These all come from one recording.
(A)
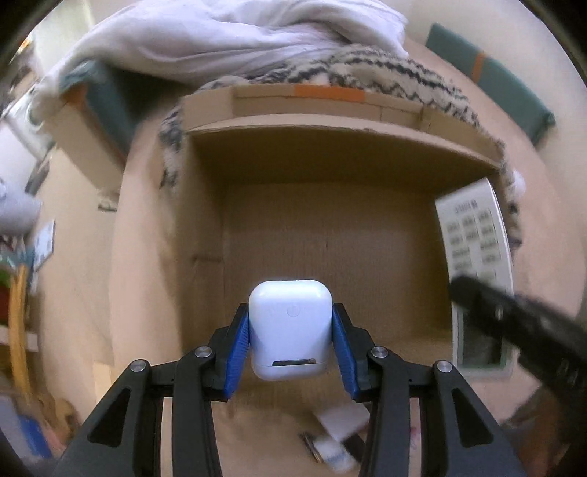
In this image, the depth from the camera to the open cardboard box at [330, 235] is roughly 9.1 inches.
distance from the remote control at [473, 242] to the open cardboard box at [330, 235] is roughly 5.7 inches
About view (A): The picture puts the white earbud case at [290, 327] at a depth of 4.0 inches.
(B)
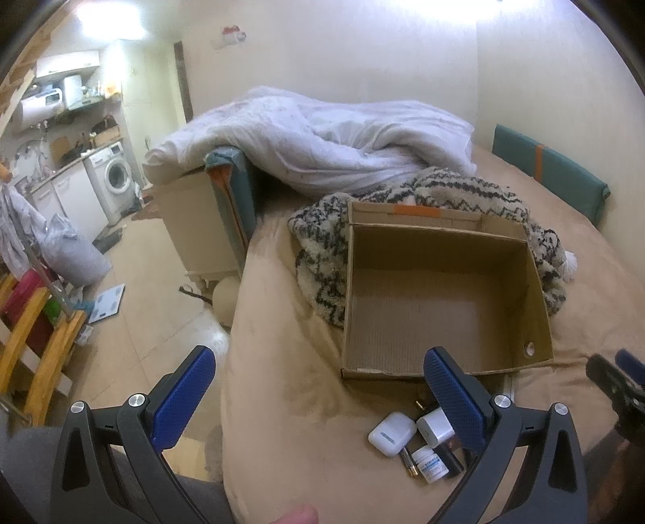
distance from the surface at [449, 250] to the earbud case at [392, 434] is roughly 10.2 inches
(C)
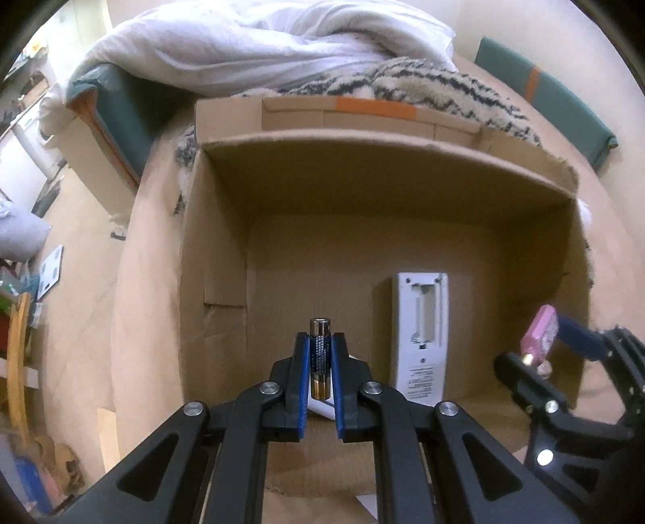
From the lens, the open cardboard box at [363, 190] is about 6.4 inches away.
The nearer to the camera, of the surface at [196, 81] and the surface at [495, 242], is the surface at [495, 242].
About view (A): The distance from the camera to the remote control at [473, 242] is 3.9 inches.
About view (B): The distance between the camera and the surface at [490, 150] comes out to 52.0 inches.
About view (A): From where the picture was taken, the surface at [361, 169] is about 7.5 inches away.
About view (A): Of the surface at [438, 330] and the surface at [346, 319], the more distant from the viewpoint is the surface at [438, 330].
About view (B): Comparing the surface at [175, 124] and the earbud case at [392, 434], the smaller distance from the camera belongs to the earbud case at [392, 434].
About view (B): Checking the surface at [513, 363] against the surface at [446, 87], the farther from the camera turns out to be the surface at [446, 87].
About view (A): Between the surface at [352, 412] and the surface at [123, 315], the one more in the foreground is the surface at [352, 412].
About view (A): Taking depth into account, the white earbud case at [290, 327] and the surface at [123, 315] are 9.7 inches apart.
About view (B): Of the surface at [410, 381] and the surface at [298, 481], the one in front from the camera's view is the surface at [298, 481].
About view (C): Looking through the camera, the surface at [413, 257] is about 8.1 inches away.
